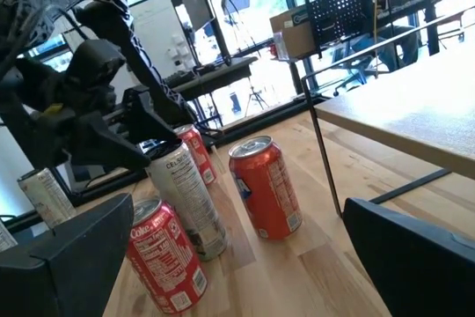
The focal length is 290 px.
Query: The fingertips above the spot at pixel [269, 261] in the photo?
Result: yes
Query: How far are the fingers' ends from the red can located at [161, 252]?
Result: 20.0 cm
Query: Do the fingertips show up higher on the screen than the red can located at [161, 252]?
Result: yes
